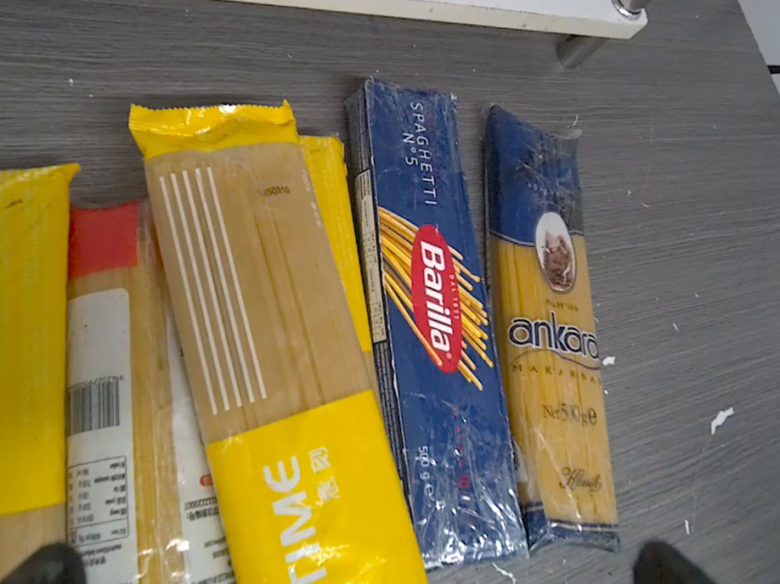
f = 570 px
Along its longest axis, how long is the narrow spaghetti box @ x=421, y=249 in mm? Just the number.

263

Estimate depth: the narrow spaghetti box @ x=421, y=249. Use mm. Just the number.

337

